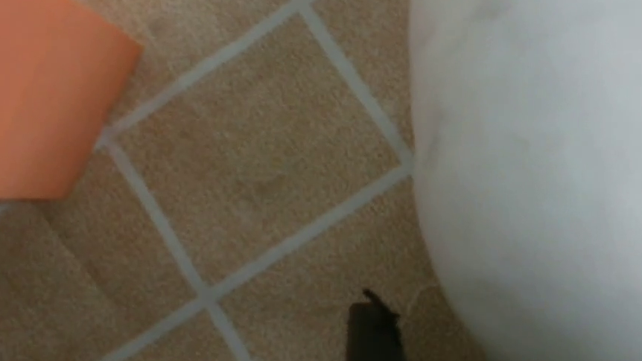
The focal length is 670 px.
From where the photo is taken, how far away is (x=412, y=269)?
130mm

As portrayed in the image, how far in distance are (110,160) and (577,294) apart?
3.52 inches

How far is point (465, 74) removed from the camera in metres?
0.097

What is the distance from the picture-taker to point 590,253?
0.087 metres

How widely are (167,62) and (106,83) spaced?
1.4 centimetres

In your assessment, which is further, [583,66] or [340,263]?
[340,263]

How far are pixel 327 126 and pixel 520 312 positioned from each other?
57 mm

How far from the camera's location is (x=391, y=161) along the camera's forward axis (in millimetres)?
131

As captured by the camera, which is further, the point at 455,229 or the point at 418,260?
the point at 418,260

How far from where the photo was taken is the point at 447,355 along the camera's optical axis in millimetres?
129

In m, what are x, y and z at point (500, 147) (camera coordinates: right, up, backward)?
(0.024, 0.004, -0.092)

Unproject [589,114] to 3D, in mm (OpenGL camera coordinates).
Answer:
(34, 8, -88)

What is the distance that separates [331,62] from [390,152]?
21 mm

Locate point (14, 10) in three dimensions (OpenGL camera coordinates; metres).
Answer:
(-0.048, 0.027, -0.103)

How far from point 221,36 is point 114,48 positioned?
2.2cm

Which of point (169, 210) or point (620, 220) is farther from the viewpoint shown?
point (169, 210)

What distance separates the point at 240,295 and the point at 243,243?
0.034 ft

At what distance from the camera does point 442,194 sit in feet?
0.311

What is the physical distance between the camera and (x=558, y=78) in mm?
91

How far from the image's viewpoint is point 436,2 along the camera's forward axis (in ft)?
0.341

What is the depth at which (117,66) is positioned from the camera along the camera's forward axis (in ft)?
0.415
